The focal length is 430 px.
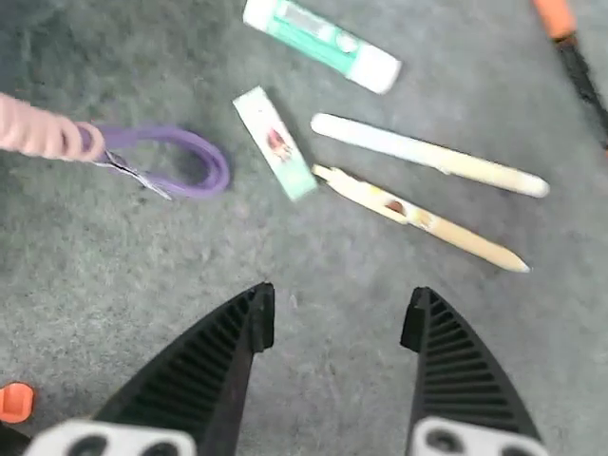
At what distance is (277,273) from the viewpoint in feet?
0.839

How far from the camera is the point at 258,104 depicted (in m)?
0.233

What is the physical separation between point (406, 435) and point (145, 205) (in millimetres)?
221

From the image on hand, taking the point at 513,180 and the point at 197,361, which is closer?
the point at 197,361

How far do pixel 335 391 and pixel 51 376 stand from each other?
0.171 meters

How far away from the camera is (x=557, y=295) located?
276mm

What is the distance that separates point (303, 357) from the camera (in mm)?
268

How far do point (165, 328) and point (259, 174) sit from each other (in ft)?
0.348

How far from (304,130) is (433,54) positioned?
83 mm

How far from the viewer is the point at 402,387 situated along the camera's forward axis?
0.915 ft

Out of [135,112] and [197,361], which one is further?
[135,112]

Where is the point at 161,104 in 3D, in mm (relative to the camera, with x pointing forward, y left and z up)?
(234, 74, 65)

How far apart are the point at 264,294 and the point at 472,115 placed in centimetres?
18.7

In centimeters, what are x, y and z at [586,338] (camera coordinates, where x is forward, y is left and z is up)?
(28.5, -19.0, -7.6)

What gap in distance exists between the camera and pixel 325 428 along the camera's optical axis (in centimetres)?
27.9

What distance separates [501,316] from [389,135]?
13.8 cm

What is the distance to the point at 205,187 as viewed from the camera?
0.795 feet

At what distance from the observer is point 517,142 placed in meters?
0.256

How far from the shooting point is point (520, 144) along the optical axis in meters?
0.256

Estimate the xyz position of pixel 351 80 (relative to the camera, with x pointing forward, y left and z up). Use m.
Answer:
(0.240, -0.029, 0.079)
